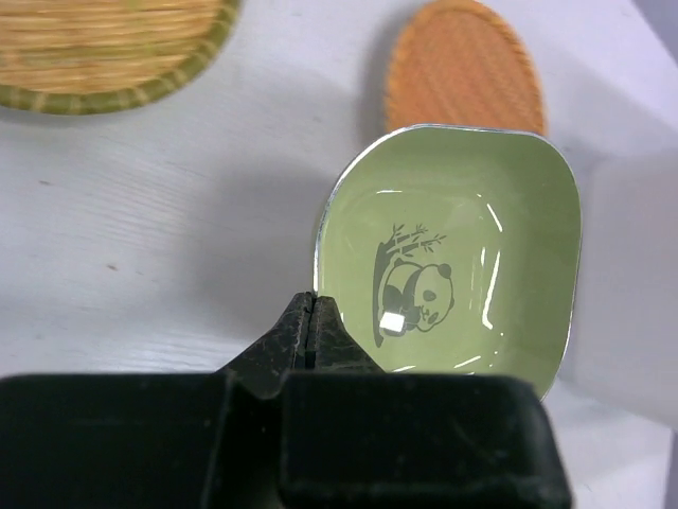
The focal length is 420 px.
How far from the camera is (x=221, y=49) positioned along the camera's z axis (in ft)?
0.739

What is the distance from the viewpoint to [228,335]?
23.3cm

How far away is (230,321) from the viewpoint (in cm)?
23.3

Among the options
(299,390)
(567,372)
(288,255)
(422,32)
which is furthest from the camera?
(567,372)

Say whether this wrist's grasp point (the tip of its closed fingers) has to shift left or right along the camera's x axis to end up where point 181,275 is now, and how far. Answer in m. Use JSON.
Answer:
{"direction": "left", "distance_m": 0.073}

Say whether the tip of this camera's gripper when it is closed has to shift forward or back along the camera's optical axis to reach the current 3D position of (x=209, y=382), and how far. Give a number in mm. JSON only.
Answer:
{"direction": "back", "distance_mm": 112}

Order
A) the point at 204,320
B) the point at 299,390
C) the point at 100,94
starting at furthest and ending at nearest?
the point at 204,320, the point at 100,94, the point at 299,390

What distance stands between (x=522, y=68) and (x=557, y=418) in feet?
1.113

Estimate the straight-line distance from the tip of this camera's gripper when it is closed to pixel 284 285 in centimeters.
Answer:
10.3

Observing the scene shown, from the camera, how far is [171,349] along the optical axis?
0.217 metres

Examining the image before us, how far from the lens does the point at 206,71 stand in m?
0.221

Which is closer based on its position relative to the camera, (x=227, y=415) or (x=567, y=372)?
(x=227, y=415)

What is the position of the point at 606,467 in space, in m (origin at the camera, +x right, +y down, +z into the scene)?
(0.324, 0.245, 0.483)

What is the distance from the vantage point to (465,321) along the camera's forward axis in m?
0.220

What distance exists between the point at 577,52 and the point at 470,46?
0.192 metres

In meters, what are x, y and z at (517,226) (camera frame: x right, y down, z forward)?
(0.096, -0.017, 0.214)

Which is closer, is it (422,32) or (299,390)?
(299,390)

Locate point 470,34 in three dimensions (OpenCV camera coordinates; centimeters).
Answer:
(10.4, -16.7, 30.8)

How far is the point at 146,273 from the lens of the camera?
0.209 metres

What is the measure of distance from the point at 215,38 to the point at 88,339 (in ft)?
0.518

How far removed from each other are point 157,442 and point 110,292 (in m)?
0.193

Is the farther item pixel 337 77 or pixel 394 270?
pixel 337 77

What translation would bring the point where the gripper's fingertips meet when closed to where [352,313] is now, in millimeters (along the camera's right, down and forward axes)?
(15, 8, 40)

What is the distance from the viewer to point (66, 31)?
17.7 cm

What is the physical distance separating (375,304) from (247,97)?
0.450ft

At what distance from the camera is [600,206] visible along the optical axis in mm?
386

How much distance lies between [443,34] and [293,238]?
0.183 metres
